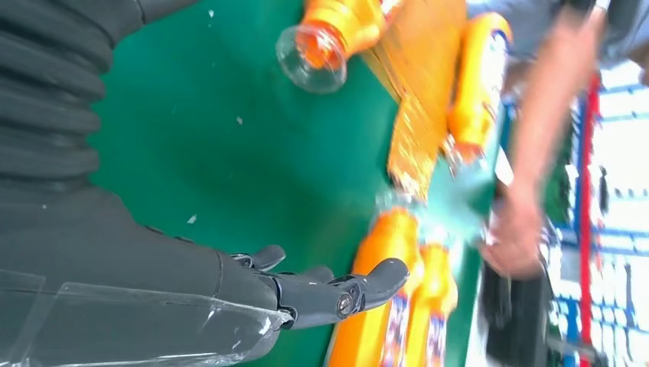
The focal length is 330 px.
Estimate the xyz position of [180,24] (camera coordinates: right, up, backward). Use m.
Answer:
(-0.102, 0.117, -0.233)

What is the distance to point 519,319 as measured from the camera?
773 millimetres

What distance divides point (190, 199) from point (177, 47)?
108 mm

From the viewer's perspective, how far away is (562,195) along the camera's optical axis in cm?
245.9

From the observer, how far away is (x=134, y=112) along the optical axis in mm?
211

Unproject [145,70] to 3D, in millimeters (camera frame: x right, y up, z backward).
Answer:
(-118, 77, -216)

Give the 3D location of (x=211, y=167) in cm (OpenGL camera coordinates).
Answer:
(-8.5, 1.6, -25.1)

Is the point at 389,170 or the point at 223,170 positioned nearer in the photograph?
the point at 223,170

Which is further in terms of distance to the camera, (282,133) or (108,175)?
(282,133)

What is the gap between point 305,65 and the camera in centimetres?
29.9

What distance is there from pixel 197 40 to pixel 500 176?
0.800 m

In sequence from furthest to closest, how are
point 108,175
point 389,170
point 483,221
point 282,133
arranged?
point 483,221
point 389,170
point 282,133
point 108,175

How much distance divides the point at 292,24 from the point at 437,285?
1.151 feet

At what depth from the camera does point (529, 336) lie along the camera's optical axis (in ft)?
2.504

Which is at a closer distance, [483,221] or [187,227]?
[187,227]

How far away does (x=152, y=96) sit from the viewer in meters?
0.219

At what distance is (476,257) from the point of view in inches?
28.19

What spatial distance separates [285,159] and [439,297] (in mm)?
273

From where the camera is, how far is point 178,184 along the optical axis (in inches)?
9.16

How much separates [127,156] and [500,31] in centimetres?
63.9

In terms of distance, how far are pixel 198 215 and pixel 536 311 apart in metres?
0.851

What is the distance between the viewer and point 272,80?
296 mm

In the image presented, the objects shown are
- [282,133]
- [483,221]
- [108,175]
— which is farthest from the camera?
[483,221]
